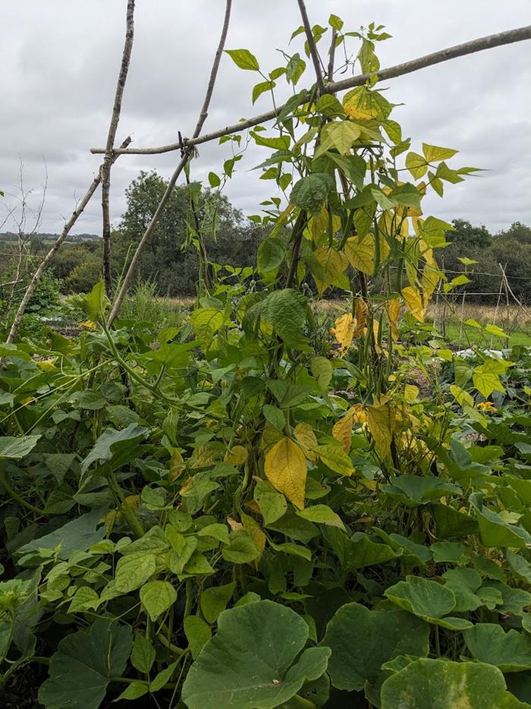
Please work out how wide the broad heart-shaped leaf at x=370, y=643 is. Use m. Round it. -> 0.2 meters.
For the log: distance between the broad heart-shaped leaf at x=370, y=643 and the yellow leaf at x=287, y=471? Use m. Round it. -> 0.4 meters.
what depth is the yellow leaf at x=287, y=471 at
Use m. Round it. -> 1.5 meters.
